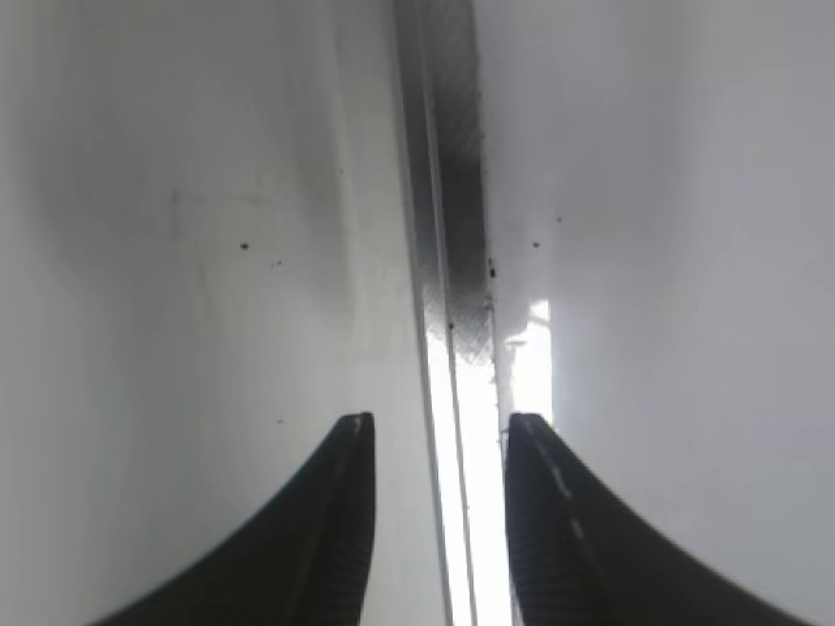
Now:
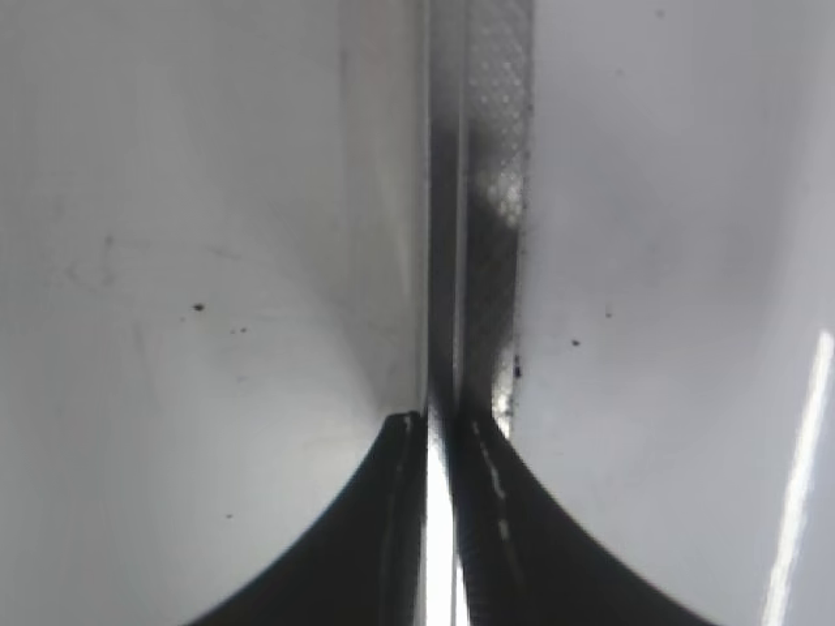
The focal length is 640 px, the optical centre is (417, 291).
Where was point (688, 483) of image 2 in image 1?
[649, 365]
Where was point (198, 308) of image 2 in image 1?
[244, 247]
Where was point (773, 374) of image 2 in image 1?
[707, 265]
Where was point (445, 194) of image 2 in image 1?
[423, 137]
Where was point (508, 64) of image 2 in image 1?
[460, 31]
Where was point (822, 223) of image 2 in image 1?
[729, 134]
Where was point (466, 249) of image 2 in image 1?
[444, 180]
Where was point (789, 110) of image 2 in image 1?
[687, 44]
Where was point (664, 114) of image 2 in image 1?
[587, 57]
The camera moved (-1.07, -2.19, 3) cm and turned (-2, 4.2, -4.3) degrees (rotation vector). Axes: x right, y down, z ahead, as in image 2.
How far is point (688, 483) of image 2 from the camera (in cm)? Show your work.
In image 1: (649, 365)
Lens distortion: small
Corrected for the turn = (649, 365) rotated by (2, -4.2, 4.3) degrees = (591, 356)
Parallax in y = 356 − 483 = -127 px
Pixels from centre = 356 − 291 = 65 px
Depth = (focal length × move down − pixels from centre × move ahead) ÷ parallax = (640 × (-2.19) − 65 × 3) ÷ (-127) = (-1401.6 − 195) ÷ (-127) = -1596.6 ÷ (-127) = 12.6 cm
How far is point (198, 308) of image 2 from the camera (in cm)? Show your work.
In image 1: (244, 247)
Lens distortion: small
Corrected for the turn = (244, 247) rotated by (2, -4.2, 4.3) degrees = (197, 208)
Parallax in y = 208 − 308 = -100 px
Pixels from centre = 208 − 291 = -83 px
Depth = (focal length × move down − pixels from centre × move ahead) ÷ parallax = (640 × (-2.19) − (-83) × 3) ÷ (-100) = (-1401.6 − (-249)) ÷ (-100) = -1152.6 ÷ (-100) = 11.5 cm
